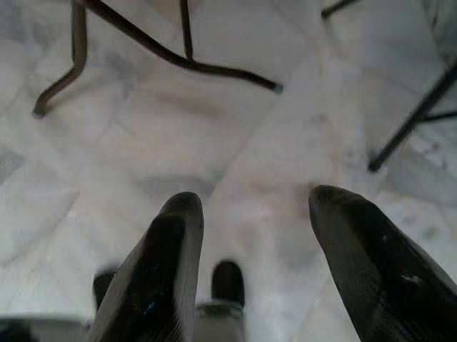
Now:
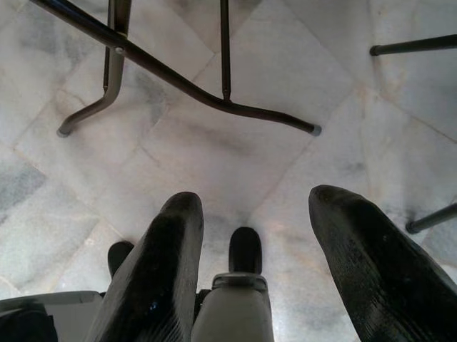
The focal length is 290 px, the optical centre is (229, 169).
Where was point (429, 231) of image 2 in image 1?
[389, 168]
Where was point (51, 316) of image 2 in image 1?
moved
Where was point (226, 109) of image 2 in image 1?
[189, 67]
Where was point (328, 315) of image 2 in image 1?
[305, 255]
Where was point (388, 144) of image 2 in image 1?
[345, 96]
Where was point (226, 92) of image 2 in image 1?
[188, 50]
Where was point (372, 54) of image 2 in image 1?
[323, 16]
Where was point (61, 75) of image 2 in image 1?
[31, 62]
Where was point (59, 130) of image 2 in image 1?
[33, 111]
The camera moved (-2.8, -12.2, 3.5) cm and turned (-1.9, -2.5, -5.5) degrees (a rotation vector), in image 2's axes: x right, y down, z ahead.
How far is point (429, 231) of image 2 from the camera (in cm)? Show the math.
In image 1: (389, 168)
Lens distortion: small
Without the rotation = (389, 168) rotated by (1.9, 2.5, 5.5) degrees = (406, 175)
Parallax in y = 175 - 231 = -56 px
Pixels from centre = 175 - 169 = 6 px
Depth = (focal length * move down - pixels from centre * move ahead) / parallax = (290 * (-12.2) - 6 * 3.5) / (-56) = (-3538 - 21) / (-56) = -3559 / (-56) = 63.6 cm
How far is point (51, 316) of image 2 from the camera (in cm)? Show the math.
In image 1: it moved, so can't triangulate
Depth ~ 32.1 cm
